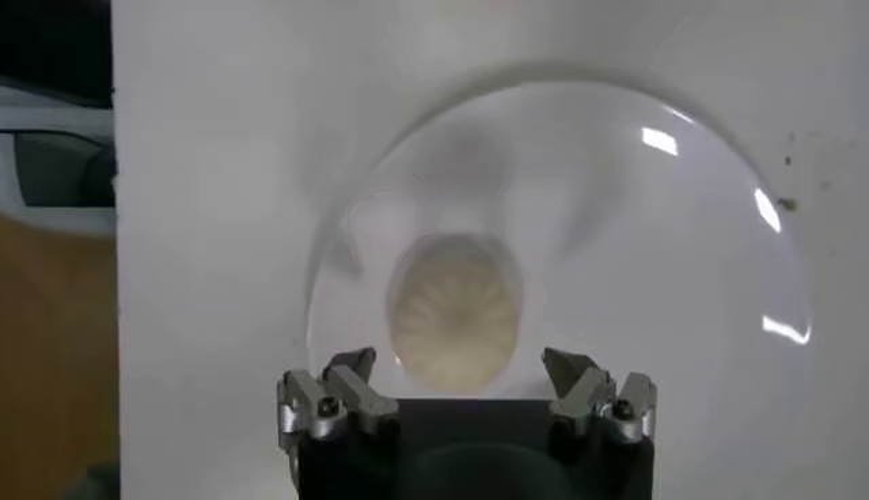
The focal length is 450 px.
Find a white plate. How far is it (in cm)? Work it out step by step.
Pixel: (629, 211)
Edge pixels: (361, 189), (808, 353)
Apparent size = √((808 - 361)² + (353 - 189)²) = 476 px
True size ≈ 30.4 cm
Depth = focal length · true size / apparent size = 450 · 30.4 / 476 = 28.7 cm
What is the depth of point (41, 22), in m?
0.62
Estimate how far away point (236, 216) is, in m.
0.28
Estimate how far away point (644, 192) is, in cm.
28.0
